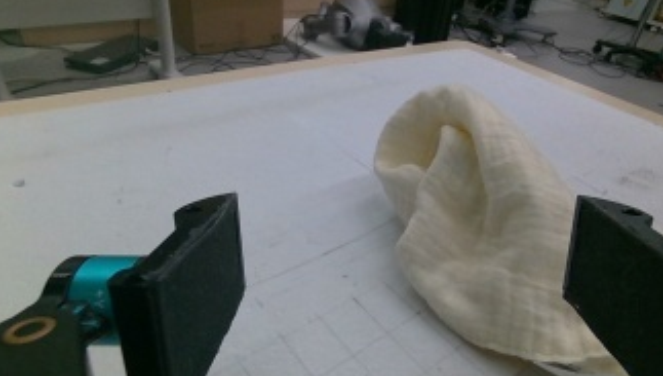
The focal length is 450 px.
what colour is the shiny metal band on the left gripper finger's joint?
teal
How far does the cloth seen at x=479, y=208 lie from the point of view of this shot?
21.2cm.
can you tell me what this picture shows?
a crumpled cream cloth sits on a white table between two black gripper fingers, with a cardboard box and cables on the floor behind.
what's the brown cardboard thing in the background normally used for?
storing or shipping things
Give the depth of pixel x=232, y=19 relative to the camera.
229.3cm.
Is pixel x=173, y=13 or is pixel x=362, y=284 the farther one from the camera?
Pixel x=173, y=13.
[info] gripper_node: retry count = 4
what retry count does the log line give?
the log gives a retry count of 4.
